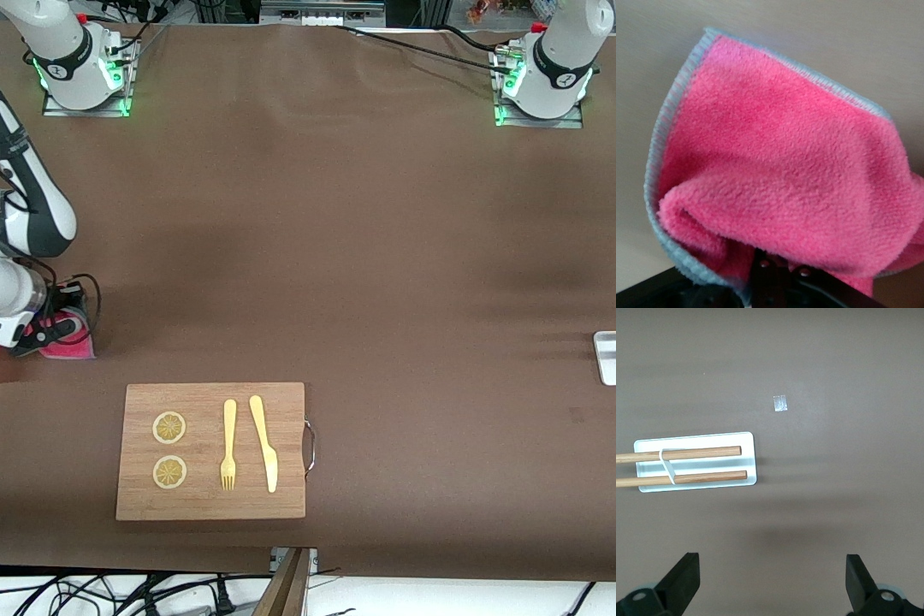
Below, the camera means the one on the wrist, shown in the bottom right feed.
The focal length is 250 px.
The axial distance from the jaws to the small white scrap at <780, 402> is 340mm.
